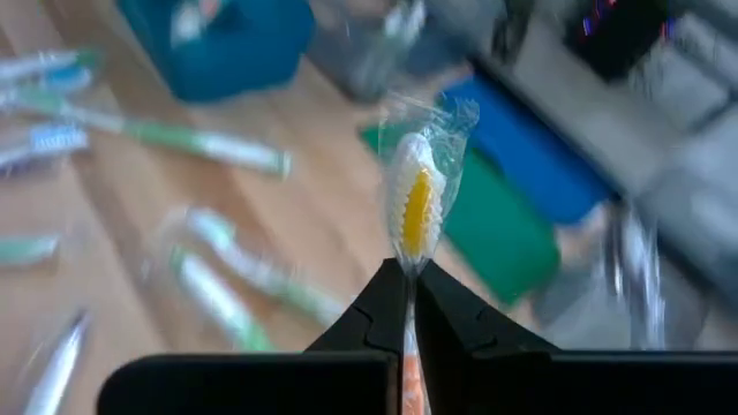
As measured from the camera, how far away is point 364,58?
40.4 cm

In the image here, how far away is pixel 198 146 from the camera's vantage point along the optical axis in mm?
284

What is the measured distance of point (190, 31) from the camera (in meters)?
0.257

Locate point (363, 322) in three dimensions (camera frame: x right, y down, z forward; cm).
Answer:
(-0.2, 2.1, 6.7)

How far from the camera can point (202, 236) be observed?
0.248 metres

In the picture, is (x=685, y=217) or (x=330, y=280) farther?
(x=685, y=217)

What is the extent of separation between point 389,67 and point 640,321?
1.066ft

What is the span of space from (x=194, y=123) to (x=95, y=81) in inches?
3.23

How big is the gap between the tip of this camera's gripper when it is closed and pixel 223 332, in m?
0.160

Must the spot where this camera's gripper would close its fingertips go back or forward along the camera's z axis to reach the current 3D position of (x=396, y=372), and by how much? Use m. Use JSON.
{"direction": "back", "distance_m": 0.074}

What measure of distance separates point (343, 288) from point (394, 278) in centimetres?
17.6

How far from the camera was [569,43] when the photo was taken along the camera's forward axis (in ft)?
8.498

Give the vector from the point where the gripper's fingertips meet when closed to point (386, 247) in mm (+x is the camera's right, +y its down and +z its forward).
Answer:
(-3, 13, 178)

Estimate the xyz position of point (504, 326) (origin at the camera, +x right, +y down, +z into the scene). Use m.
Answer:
(0.022, 0.021, 0.065)

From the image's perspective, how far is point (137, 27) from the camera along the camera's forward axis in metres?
0.261

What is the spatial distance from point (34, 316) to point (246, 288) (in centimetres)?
10.8

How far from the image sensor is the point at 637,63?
2.288m

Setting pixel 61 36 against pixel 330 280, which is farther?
pixel 61 36

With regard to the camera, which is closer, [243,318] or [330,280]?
[243,318]

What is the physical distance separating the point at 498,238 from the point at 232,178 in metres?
0.224

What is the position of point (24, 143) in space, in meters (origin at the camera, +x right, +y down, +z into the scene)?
(-0.233, -0.042, 0.244)

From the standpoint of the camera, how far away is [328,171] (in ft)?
1.017

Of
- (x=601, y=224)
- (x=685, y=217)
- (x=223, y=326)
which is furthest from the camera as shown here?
(x=601, y=224)

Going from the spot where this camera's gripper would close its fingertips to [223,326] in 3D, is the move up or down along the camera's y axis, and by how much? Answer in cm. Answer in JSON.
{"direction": "down", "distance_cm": 5.3}

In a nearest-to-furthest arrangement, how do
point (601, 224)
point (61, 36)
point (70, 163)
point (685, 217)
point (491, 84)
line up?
point (70, 163) → point (61, 36) → point (685, 217) → point (601, 224) → point (491, 84)

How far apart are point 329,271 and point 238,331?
0.230ft

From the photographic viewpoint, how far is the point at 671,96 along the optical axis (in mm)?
2547
